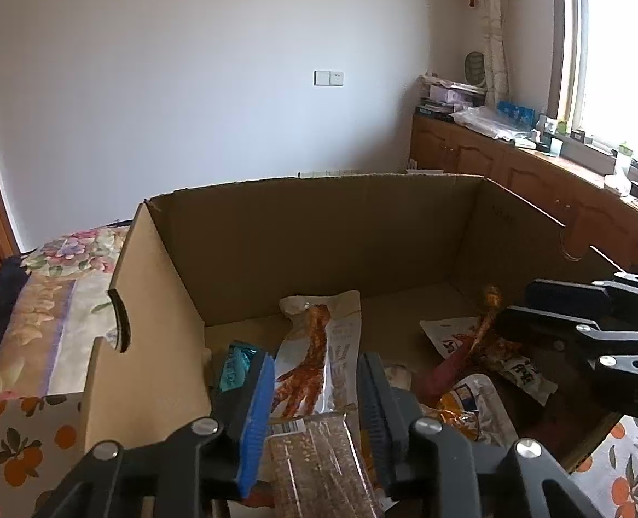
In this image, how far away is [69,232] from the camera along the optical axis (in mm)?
1538

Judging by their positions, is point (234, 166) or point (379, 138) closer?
point (234, 166)

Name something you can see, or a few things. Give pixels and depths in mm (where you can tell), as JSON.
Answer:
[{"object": "teal snack", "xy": [238, 372]}, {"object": "copper-wrapped snack", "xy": [481, 333]}, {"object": "chicken-foot pack", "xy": [319, 351], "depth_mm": 234}, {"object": "clear sesame bar pack", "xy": [325, 478]}, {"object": "open cardboard box", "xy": [319, 232], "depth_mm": 265}]

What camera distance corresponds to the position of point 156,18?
1179 mm

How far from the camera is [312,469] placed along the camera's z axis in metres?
0.137

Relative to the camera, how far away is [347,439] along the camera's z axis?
0.152 meters

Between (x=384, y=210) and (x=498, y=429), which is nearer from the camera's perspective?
(x=498, y=429)

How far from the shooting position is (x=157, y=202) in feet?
0.697

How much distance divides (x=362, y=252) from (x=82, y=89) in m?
1.740

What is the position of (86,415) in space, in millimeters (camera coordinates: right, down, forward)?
(-71, 47, 76)

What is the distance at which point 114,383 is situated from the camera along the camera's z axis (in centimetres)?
10.0

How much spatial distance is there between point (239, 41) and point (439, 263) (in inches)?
64.24

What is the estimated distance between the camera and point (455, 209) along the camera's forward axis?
296mm

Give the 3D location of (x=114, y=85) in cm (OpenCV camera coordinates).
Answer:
(-100.0, -87.3, 127.6)

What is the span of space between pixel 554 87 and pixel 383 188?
71.47 inches

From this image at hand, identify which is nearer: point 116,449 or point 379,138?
point 116,449

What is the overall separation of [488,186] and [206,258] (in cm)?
25.9

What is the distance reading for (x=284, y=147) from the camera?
180.4 centimetres
